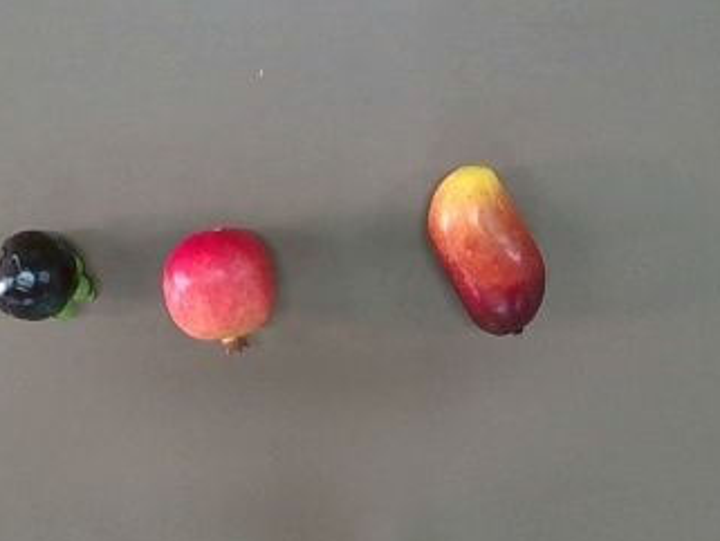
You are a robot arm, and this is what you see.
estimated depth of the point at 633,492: 708 millimetres
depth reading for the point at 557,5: 586 millimetres
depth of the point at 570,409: 681 millimetres
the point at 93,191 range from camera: 614 millimetres
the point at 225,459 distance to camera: 685 millimetres
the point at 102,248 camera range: 627 millimetres
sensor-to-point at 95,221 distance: 620 millimetres
